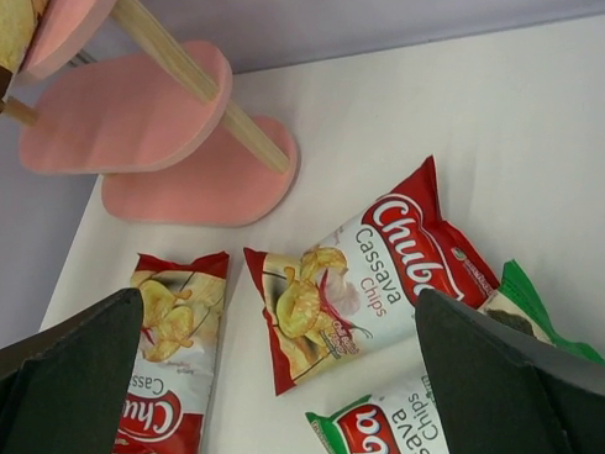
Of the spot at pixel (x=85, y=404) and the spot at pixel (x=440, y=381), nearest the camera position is the spot at pixel (x=85, y=404).
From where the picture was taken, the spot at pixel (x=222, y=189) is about 71.5cm away.
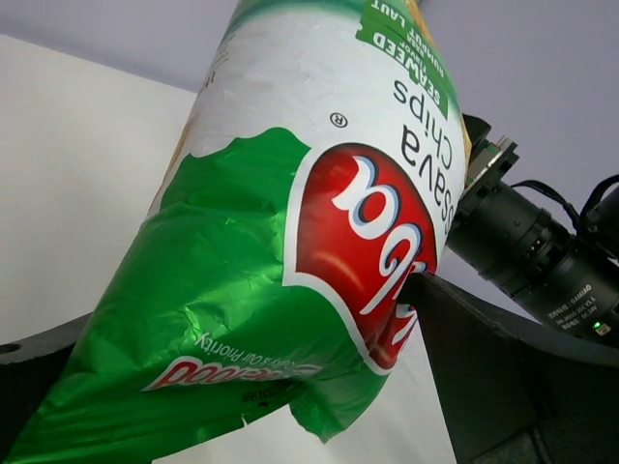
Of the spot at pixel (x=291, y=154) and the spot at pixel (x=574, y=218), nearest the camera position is the spot at pixel (x=291, y=154).
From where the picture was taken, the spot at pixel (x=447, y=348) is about 12.1cm away.
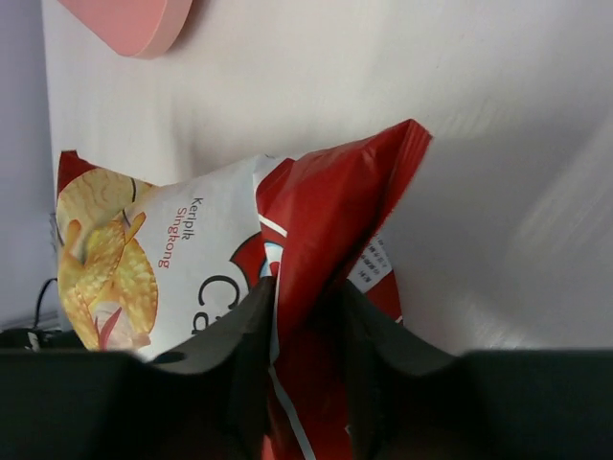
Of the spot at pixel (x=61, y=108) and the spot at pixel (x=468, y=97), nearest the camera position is the spot at pixel (x=468, y=97).
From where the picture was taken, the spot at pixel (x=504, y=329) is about 13.6cm away.
